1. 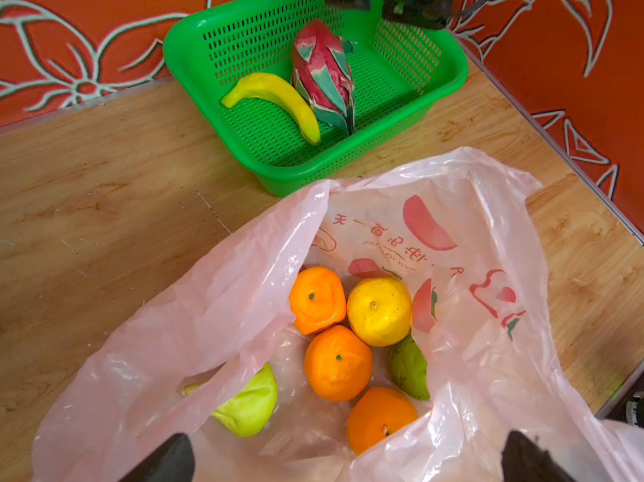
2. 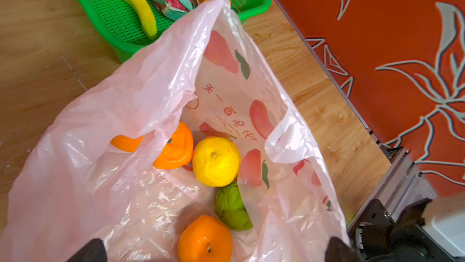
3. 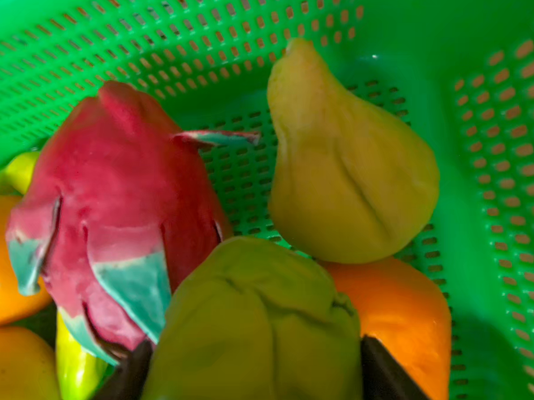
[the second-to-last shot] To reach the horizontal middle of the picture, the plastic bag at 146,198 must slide right.
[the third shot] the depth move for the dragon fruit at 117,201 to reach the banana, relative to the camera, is farther
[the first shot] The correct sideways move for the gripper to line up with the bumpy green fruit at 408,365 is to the right.
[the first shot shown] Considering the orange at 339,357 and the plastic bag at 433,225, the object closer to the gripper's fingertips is the plastic bag.
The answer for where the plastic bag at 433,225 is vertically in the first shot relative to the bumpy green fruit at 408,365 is up.
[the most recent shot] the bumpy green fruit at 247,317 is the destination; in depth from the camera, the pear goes closer
